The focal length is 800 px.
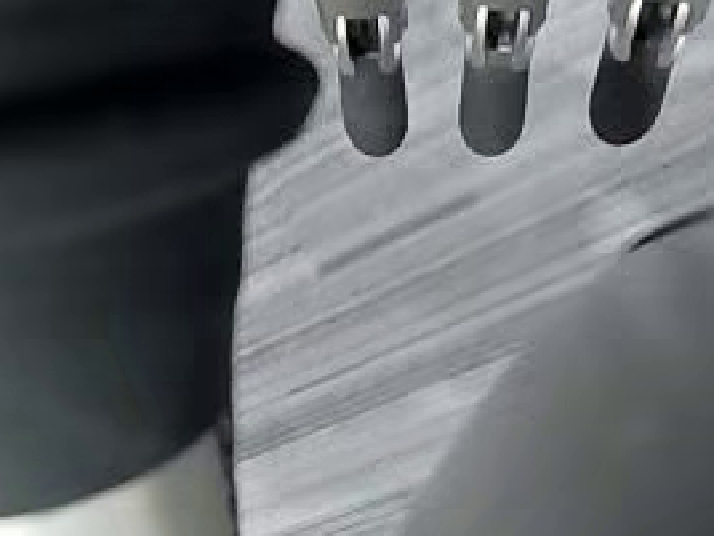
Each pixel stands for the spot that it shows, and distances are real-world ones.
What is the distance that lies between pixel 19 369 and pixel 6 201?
1.4 cm

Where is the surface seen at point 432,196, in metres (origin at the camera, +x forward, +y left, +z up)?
(0.738, -0.070, 0.065)

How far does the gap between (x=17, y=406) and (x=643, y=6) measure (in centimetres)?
12.0

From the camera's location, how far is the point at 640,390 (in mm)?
136

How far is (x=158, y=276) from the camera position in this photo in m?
0.064

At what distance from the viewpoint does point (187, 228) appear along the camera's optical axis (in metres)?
0.064

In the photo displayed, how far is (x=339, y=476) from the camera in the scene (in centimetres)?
82.8

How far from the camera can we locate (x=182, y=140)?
0.060 meters

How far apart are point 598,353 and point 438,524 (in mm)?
43

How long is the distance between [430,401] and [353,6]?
2.148 feet

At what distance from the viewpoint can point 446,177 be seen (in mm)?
730

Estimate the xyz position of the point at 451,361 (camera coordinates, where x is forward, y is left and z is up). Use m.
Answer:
(0.756, -0.091, -0.089)

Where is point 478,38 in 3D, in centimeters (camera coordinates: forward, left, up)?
(17.2, -2.6, 4.8)

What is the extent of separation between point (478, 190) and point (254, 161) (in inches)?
26.35

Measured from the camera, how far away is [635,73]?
15.8cm

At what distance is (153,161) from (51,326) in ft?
0.048

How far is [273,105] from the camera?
6.4 cm

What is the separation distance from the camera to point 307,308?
0.810m
